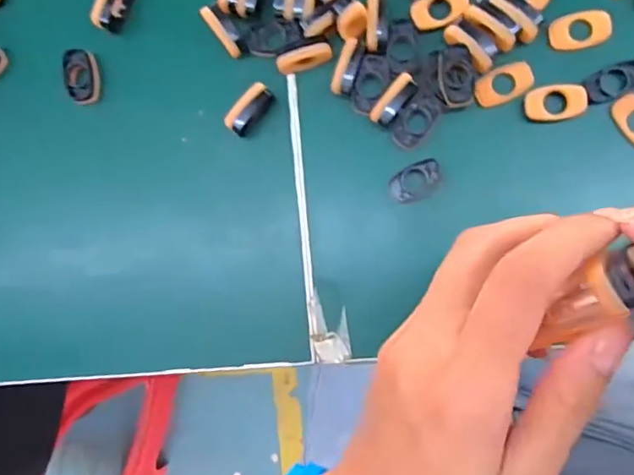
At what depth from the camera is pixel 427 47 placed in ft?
1.065

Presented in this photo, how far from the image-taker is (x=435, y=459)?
16.0 centimetres

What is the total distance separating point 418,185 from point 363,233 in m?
0.044

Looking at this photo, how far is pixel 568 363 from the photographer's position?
0.537ft

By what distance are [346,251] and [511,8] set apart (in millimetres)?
165

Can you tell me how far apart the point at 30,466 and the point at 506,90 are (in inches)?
23.75

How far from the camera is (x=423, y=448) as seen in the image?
6.40 inches

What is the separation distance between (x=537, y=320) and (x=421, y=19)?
8.97 inches

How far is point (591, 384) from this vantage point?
0.533 feet

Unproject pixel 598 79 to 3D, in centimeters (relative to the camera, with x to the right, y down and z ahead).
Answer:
(15.9, -8.8, 31.4)

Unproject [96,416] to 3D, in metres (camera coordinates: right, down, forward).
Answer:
(-0.444, 0.365, 1.138)

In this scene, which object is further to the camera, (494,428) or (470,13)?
(470,13)

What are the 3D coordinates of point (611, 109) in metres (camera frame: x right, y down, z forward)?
(0.168, -0.072, 0.317)

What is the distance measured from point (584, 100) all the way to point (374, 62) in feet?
0.394

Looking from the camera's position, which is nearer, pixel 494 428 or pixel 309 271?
pixel 494 428

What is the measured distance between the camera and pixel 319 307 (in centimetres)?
34.0

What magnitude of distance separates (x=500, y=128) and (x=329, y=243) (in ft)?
0.401

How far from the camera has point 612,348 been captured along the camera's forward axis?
0.164 meters

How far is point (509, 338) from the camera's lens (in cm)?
15.5

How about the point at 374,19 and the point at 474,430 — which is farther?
the point at 374,19

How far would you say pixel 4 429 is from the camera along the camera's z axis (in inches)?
22.86
